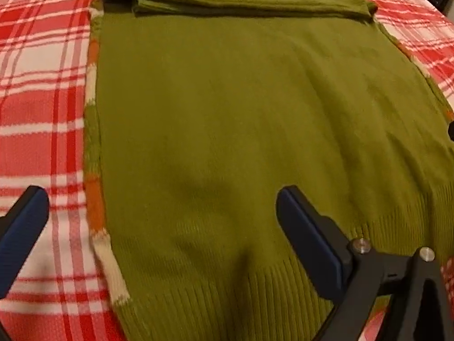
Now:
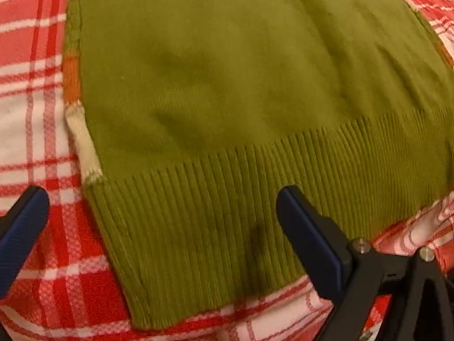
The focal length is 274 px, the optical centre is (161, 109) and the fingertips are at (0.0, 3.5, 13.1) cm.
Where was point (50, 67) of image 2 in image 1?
[72, 184]
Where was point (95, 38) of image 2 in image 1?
[115, 154]
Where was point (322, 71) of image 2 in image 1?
[333, 180]
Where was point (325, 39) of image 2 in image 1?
[340, 142]
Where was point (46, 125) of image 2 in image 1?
[73, 245]
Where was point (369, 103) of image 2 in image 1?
[375, 207]
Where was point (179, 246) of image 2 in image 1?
out of view
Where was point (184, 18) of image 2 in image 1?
[202, 131]
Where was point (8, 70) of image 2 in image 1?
[29, 181]
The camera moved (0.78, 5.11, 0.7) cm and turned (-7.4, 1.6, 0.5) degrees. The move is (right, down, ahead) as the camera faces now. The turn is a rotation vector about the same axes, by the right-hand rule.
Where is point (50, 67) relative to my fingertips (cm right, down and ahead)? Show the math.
In image 1: (72, 184)
Lens distortion: too large to triangulate
Depth ≈ 15.4 cm
Right of the camera ≈ -6.7 cm
Down from the camera ≈ -2.5 cm
Offset = (right, down, depth) − fingertips = (-6.7, -2.5, 15.4) − (0.0, 3.5, 13.1) = (-6.7, -6.0, 2.3) cm
Between the fingers? no
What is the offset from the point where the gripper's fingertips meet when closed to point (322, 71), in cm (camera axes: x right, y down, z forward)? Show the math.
In image 1: (333, 180)
Lens distortion: too large to triangulate
Depth ≈ 15.4 cm
Right of the camera ≈ 10.4 cm
Down from the camera ≈ -2.5 cm
Offset = (right, down, depth) − fingertips = (10.4, -2.5, 15.4) − (0.0, 3.5, 13.1) = (10.4, -6.0, 2.3) cm
Between the fingers? no
